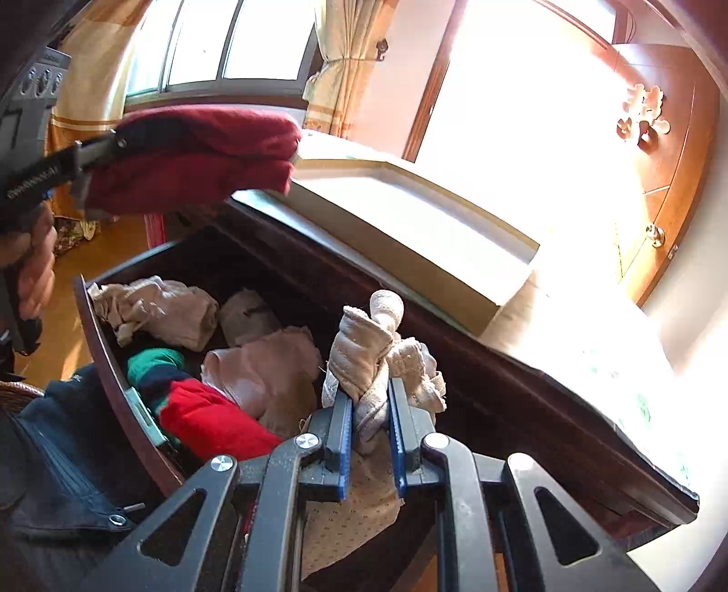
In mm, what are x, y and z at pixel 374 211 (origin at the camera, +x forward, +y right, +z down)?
(289, 9, -110)

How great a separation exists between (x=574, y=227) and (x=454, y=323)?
118.4cm

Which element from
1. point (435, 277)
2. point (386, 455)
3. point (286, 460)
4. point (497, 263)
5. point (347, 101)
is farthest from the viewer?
point (347, 101)

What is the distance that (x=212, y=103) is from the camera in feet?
3.254

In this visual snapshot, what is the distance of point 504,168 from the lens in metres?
1.062

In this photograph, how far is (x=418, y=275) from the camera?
0.633 feet

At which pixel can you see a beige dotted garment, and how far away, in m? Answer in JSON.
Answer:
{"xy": [370, 356], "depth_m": 0.106}

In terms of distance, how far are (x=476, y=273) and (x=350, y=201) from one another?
0.156m

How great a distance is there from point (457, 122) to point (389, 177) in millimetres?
950

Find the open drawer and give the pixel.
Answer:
[107,345]

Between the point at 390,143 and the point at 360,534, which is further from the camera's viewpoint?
the point at 390,143

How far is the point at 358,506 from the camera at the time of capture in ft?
0.286

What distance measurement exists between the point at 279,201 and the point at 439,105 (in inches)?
46.14

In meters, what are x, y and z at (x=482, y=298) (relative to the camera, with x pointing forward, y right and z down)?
(0.165, 0.072, -0.009)

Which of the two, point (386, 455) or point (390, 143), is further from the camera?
point (390, 143)

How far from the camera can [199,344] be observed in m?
0.242

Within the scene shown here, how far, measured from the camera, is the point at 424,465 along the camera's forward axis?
6.9 centimetres

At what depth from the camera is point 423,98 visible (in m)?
0.945

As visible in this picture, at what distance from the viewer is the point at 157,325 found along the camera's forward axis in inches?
8.62
